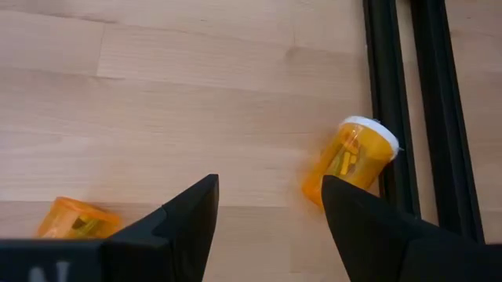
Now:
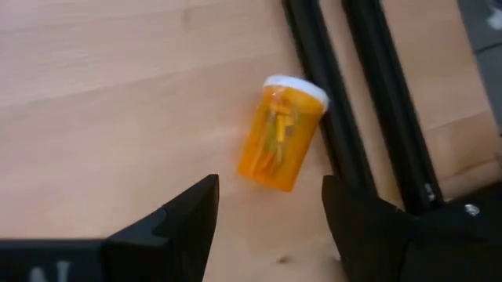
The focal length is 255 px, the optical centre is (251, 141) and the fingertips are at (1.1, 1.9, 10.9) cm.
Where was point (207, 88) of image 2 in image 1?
[291, 113]
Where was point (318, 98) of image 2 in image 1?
[389, 142]
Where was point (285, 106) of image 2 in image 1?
[354, 146]
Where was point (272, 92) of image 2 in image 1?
[351, 127]
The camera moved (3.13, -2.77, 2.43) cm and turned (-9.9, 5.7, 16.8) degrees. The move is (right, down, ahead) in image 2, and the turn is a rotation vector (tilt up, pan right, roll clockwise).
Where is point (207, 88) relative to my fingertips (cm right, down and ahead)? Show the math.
In image 1: (291, 113)
Lens distortion: small
With the camera's turn undone = (291, 113) rotated by (9.9, -5.7, -16.8) degrees = (250, 61)
Parallax in x = 250 - 207 = 43 px
Pixels from centre = 250 - 251 = -1 px
Depth = (focal length * move right - pixels from centre * move ahead) / parallax = (255 * 3.13 - (-1) * 2.43) / 43 = (798.15 - (-2.43)) / 43 = 800.58 / 43 = 18.6 cm
Right of the camera = (x - centre x) * depth / focal length = (207 - 251) * 18.6 / 255 = -3.2 cm
Down from the camera = (y - centre y) * depth / focal length = (88 - 141) * 18.6 / 255 = -3.9 cm
From the fingertips = (right, down, depth) - fingertips = (-3.2, -3.9, 18.6) - (1.1, 1.9, 10.9) = (-4.3, -5.8, 7.7) cm
If I closed now, would that point be between the fingertips? no
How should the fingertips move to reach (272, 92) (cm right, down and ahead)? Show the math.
In image 1: (351, 127)
Lens distortion: small
With the camera's turn undone = (351, 127) rotated by (9.9, -5.7, -16.8) degrees = (311, 59)
Parallax in x = 311 - 272 = 39 px
Pixels from centre = 311 - 251 = 60 px
Depth = (focal length * move right - pixels from centre * move ahead) / parallax = (255 * 3.13 - 60 * 2.43) / 39 = (798.15 - 145.8) / 39 = 652.35 / 39 = 16.7 cm
Right of the camera = (x - centre x) * depth / focal length = (272 - 251) * 16.7 / 255 = 1.4 cm
Down from the camera = (y - centre y) * depth / focal length = (92 - 141) * 16.7 / 255 = -3.2 cm
From the fingertips = (right, down, depth) - fingertips = (1.4, -3.2, 16.7) - (1.1, 1.9, 10.9) = (0.3, -5.1, 5.8) cm
If I closed now, would that point be between the fingertips? no
